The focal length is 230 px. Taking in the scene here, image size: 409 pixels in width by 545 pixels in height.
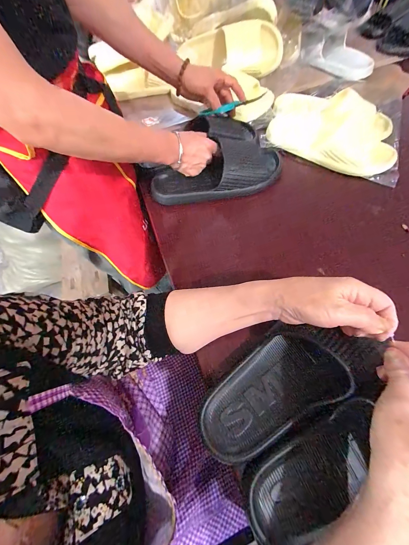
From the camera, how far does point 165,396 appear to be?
50.5cm

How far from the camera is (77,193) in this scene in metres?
0.39

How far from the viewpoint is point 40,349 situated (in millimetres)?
201

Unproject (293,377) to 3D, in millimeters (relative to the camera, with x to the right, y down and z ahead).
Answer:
(114, 134, 297)

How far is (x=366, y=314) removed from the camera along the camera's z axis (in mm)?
224

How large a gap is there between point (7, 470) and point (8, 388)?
0.05 meters

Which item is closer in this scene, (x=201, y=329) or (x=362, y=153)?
(x=201, y=329)

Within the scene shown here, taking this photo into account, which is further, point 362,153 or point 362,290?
point 362,153

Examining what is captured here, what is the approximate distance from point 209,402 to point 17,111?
376mm

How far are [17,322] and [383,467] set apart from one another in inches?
12.56

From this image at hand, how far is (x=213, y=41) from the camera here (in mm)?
566

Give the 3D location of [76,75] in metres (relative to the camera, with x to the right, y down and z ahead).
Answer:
(-0.188, -0.291, 0.334)

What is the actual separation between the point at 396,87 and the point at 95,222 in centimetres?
78.8

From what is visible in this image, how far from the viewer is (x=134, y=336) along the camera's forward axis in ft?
0.98

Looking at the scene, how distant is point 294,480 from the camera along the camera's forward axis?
0.823ft

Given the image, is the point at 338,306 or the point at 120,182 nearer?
the point at 338,306

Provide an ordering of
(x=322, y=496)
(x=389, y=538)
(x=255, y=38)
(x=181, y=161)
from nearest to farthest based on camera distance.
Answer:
(x=389, y=538) → (x=322, y=496) → (x=181, y=161) → (x=255, y=38)

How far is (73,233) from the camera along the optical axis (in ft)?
1.44

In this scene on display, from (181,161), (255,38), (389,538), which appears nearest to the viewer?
(389,538)

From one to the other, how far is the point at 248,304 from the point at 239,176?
268 mm

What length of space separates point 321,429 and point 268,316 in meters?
0.14

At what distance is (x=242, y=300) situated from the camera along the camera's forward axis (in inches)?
10.78

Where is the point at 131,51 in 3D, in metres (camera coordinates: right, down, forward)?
(-0.132, -0.401, 0.409)
